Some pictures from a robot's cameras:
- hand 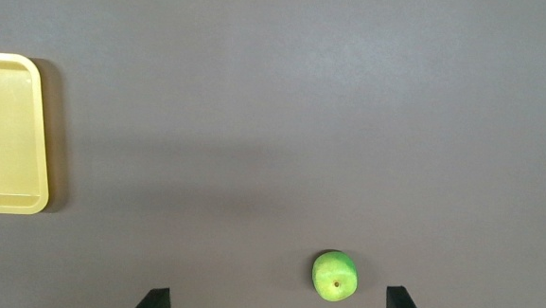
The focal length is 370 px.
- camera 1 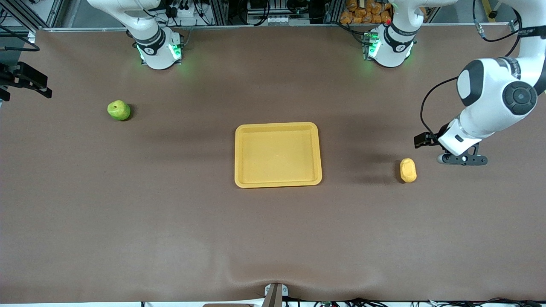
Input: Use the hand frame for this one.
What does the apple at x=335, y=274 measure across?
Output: 7.9 centimetres.
